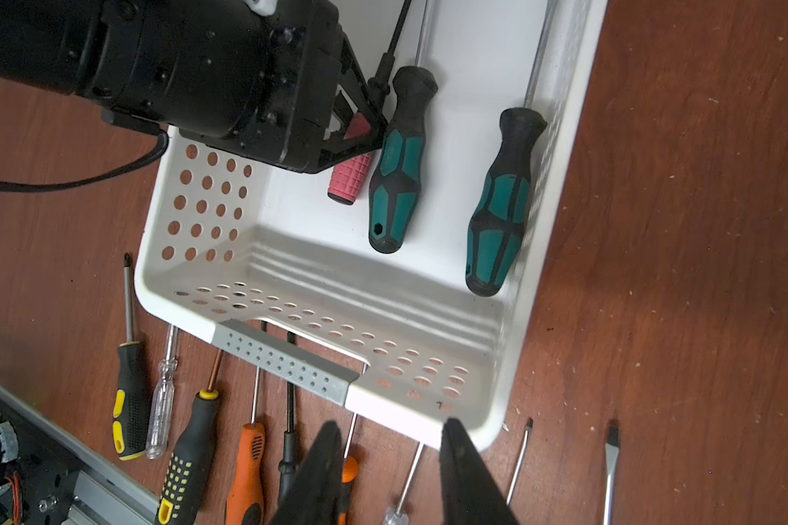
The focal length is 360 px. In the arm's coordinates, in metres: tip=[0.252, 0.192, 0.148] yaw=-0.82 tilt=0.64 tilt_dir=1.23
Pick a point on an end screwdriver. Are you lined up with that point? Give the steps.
End screwdriver: pixel (130, 413)
Going straight down, the gripper lands at: (461, 341)
Offset right in the image ≈ -0.260 m
Offset up in the image ≈ -0.063 m
Image right, in the arm's axes = (cos(yaw), sin(yaw)) = (cos(-0.82), sin(-0.82)) = (0.682, -0.731)
Image up, in the arm's axes = (-sin(yaw), cos(yaw)) = (0.731, 0.682)
Move = offset right * image right + offset up * image up = -0.260 * (0.682, -0.731) + (-0.063) * (0.731, 0.682) = (-0.223, 0.147) m
Target = tip + move = (0.252, 0.192) + (-0.223, 0.147) = (0.029, 0.339) m
Length of the move = sqrt((-0.223)^2 + 0.147^2) = 0.267 m
Lined up (within 0.02 m)? 0.267 >= 0.02, so no
